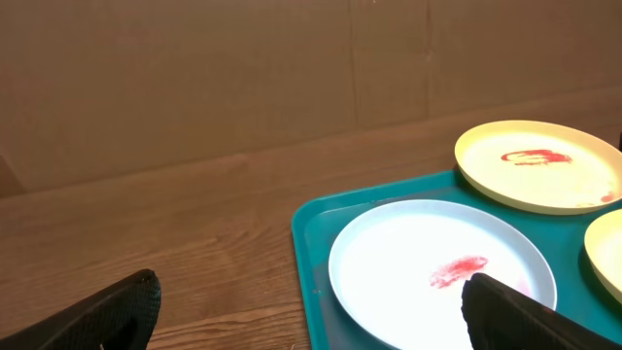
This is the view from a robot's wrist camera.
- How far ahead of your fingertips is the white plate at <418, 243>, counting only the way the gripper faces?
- 19.3 cm.
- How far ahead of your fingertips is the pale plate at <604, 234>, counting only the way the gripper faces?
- 16.5 cm.
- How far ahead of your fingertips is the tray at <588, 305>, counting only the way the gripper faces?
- 10.7 cm.
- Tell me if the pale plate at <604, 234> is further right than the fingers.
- Yes.
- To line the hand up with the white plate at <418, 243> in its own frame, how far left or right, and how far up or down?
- Right: 11.1 cm / down: 13.4 cm.
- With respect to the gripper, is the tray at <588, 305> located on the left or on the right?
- Right.
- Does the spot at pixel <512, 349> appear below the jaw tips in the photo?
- Yes.
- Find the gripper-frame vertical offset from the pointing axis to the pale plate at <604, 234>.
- Down: 10.3 cm.
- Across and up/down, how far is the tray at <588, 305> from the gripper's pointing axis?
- Right: 22.0 cm / down: 12.9 cm.
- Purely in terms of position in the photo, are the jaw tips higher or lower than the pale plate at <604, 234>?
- Lower.
